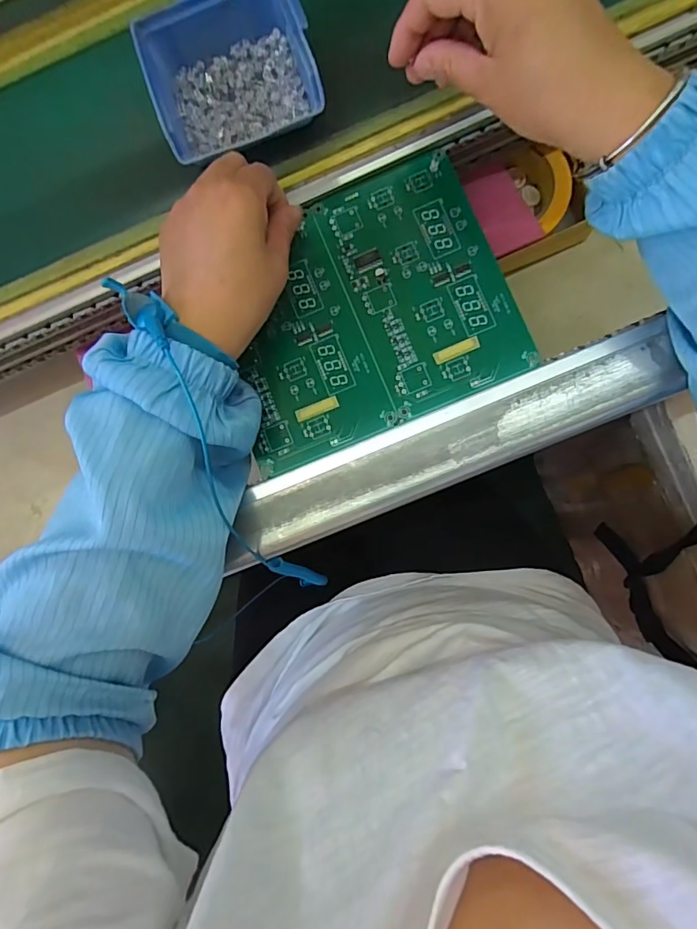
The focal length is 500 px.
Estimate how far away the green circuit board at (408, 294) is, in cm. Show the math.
Opposite edges: (240, 369), (495, 259)
True span ≈ 19.6 cm
Span in pixels = √((495 − 240)² + (369 − 259)²) = 278 px
Depth = focal length × true span ÷ span in pixels = 500 × 19.6 ÷ 278 = 35.3 cm
